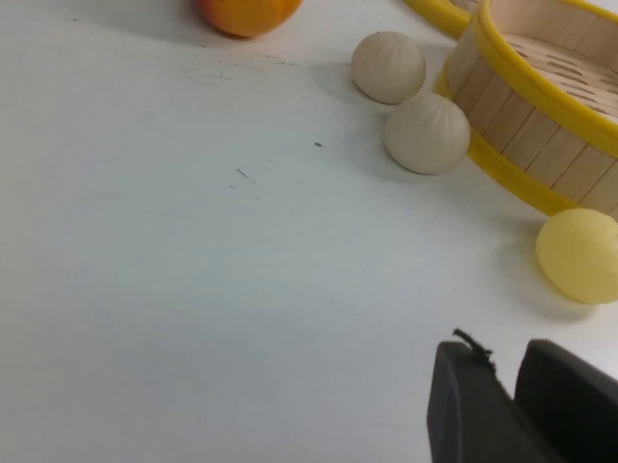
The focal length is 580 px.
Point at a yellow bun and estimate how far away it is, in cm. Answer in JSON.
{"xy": [587, 255], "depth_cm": 29.7}
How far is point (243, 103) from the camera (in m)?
0.352
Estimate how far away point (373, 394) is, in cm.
23.8
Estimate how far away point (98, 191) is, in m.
0.270
